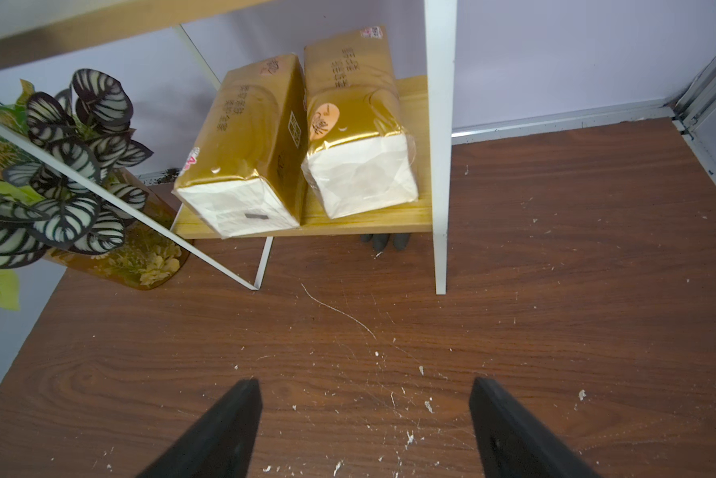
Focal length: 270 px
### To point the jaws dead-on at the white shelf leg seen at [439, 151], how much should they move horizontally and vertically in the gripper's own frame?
right by 5.0 centimetres, then up by 6.0 centimetres

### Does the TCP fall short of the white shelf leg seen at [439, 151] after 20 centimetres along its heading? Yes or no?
no

